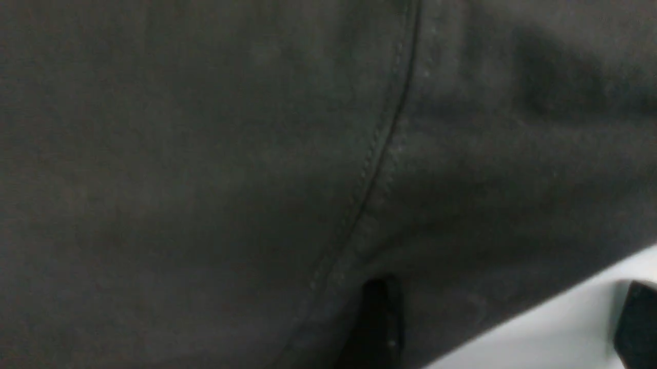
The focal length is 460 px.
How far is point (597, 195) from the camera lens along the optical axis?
0.388ft

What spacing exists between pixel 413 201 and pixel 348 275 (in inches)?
1.12

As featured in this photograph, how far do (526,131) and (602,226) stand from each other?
0.103ft

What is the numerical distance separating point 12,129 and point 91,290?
0.053 metres

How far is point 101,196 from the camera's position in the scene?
139 mm

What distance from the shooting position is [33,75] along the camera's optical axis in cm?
13.3

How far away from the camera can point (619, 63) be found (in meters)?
0.114

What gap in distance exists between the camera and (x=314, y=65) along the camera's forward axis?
124mm

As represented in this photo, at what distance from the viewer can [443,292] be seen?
0.128 meters

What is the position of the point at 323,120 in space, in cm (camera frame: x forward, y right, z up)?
(12.6, -0.4, 2.0)

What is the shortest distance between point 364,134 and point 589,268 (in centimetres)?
6.9

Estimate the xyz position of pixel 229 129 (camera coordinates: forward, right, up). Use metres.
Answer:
(0.130, -0.030, 0.018)

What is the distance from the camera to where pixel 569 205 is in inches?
4.70

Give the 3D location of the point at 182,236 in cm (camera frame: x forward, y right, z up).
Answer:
(13.7, -4.6, -1.3)

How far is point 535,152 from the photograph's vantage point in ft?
0.387

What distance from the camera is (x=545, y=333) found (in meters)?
0.129
